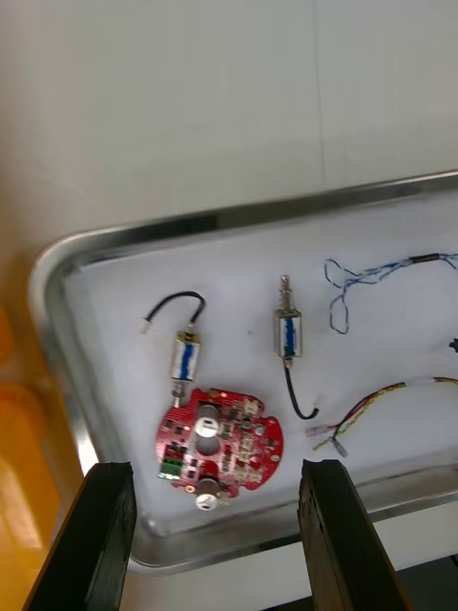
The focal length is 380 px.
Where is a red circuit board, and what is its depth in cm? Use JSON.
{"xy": [248, 449], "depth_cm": 26.4}
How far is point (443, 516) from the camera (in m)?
0.349
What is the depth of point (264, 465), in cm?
27.1
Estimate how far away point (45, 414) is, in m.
0.251
